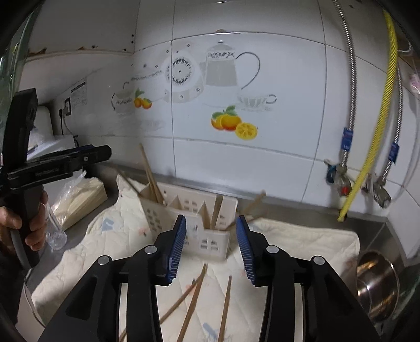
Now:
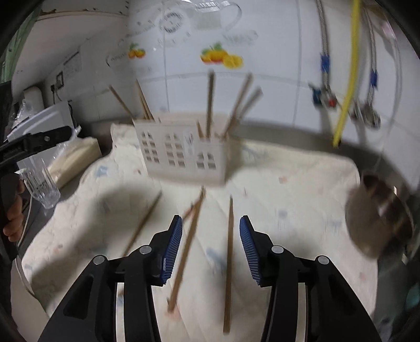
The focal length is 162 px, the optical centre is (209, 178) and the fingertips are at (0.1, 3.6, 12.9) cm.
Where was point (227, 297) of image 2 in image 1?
out of view
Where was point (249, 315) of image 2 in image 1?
out of view
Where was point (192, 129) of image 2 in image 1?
[198, 221]
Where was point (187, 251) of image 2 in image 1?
[187, 323]
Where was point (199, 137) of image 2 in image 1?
[203, 229]
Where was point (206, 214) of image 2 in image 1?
[206, 292]
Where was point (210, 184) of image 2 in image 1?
[212, 260]
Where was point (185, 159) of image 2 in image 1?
[189, 240]
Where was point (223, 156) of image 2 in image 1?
[226, 243]
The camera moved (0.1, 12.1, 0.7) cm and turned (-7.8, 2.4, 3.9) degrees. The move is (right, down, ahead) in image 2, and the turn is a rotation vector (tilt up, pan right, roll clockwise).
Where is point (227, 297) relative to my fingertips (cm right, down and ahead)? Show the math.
Same point in image 1: out of view, so can't triangulate
Depth by eye ~ 16.7 cm
Right of the camera ~ 2.3 cm
Down from the camera ~ 15.3 cm
From the fingertips = (right, down, depth) - fingertips = (2.3, 15.3, 16.7) - (0.1, 3.6, 12.9) = (2.2, 11.7, 3.8) cm
Between the fingers? no
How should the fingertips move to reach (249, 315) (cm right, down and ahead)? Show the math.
Same point in image 1: out of view, so can't triangulate
Depth by eye ~ 14.3 cm
Right of the camera ~ 5.0 cm
Down from the camera ~ 17.0 cm
From the fingertips = (right, down, depth) - fingertips = (5.0, 17.0, 14.3) - (0.1, 3.6, 12.9) = (4.9, 13.4, 1.4) cm
Between the fingers? no
